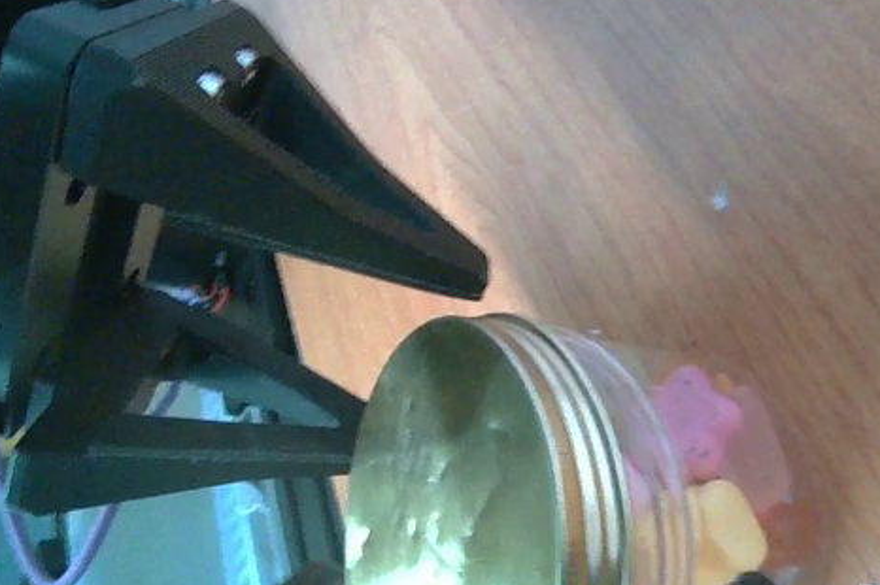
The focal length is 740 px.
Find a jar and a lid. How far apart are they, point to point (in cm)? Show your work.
Jar: pixel (563, 491), depth: about 11.0 cm
Lid: pixel (484, 523), depth: about 12.3 cm
Offset in the image plane: about 1.5 cm
Depth offset = 12.3 - 11.0 = 1.3 cm
Straight-line distance = sqrt(offset in the image plane^2 + depth offset^2) = sqrt(1.5^2 + 1.3^2) = 2.0 cm
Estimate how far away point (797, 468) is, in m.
0.159
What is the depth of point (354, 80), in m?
0.324
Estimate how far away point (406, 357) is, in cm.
14.6
